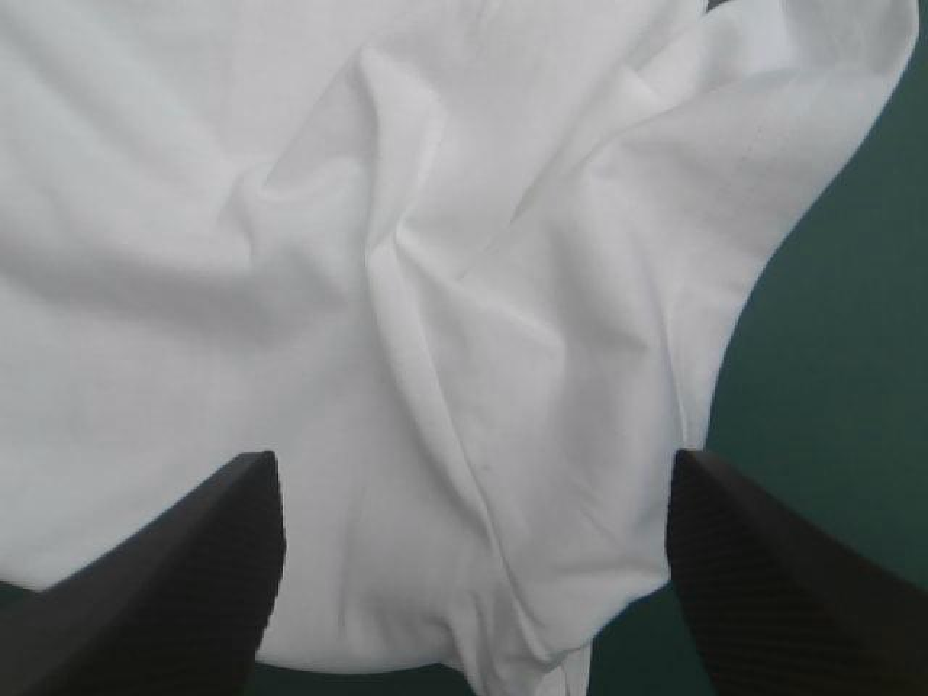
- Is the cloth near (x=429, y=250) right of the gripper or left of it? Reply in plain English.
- The cloth near (x=429, y=250) lies to the gripper's left.
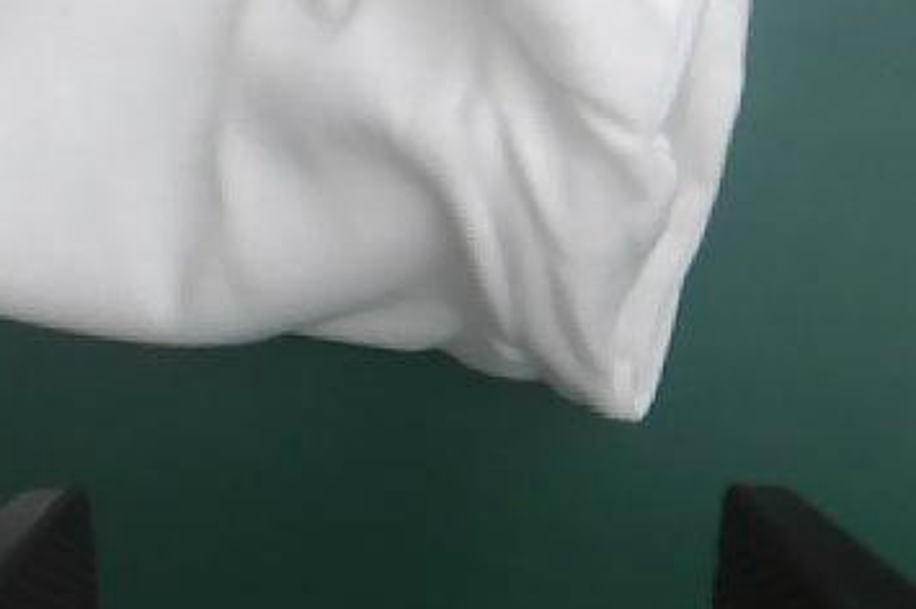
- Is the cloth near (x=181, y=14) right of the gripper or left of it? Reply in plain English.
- The cloth near (x=181, y=14) lies to the gripper's left.
